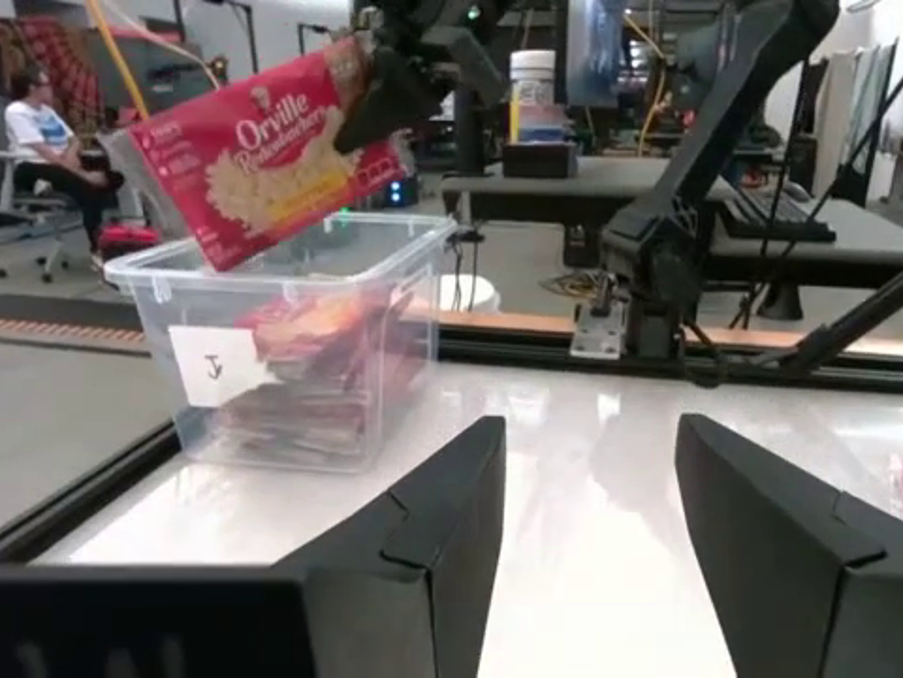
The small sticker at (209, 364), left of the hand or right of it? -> left
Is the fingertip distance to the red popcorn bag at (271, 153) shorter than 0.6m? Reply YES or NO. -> YES.
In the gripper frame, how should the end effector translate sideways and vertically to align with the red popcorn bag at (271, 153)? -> Left by 0.187m / up by 0.038m.
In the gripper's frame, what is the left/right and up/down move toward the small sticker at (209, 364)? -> Left by 0.235m / down by 0.097m.
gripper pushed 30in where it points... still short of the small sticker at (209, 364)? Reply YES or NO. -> NO.
